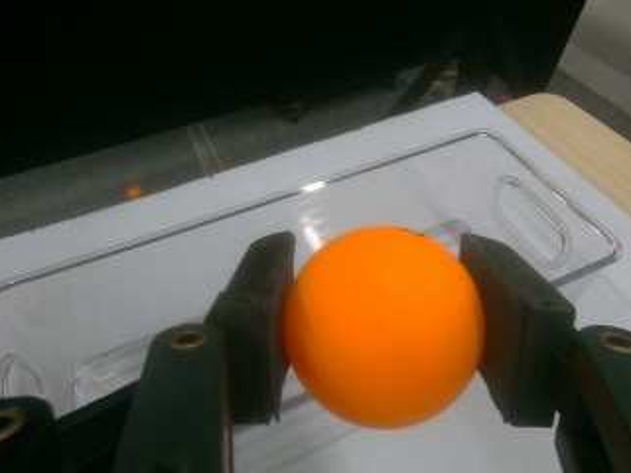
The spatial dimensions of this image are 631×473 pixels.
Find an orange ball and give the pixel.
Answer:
[383, 326]

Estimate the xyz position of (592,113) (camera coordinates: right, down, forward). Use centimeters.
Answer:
(100.4, -44.7, 149.4)

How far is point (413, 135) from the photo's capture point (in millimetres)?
352

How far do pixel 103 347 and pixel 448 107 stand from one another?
32.2 centimetres

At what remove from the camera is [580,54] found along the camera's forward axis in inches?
69.39

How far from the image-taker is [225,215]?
0.667 feet

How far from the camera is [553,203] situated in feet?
0.691

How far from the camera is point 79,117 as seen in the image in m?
1.187

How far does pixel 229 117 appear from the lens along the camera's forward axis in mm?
1436

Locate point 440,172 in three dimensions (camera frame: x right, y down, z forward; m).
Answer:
(0.073, -0.037, 0.245)

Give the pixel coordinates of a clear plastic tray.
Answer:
(529, 211)

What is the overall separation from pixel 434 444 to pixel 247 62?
1.245 meters

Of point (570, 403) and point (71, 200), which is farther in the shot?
point (71, 200)

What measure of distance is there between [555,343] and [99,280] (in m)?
0.192

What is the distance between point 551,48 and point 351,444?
1386 mm

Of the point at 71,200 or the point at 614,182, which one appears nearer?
the point at 614,182

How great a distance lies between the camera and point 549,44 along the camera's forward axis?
47.97 inches

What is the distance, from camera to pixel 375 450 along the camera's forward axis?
202 millimetres
